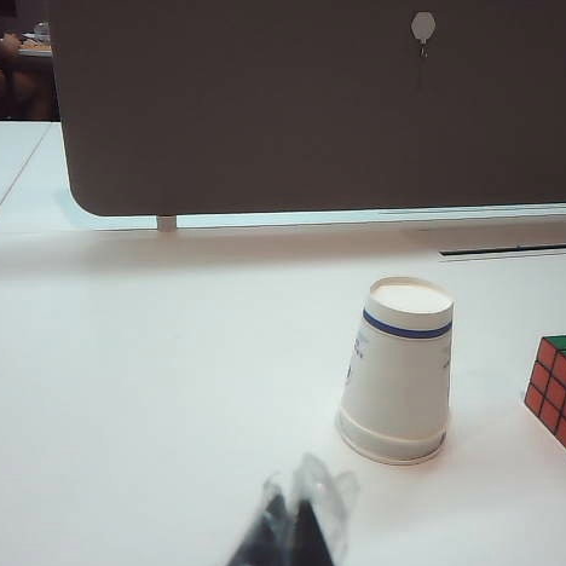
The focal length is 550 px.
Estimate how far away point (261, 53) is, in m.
0.615
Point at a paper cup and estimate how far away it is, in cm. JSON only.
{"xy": [394, 410], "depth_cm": 32.9}
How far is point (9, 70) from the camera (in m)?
2.426
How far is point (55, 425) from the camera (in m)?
0.350
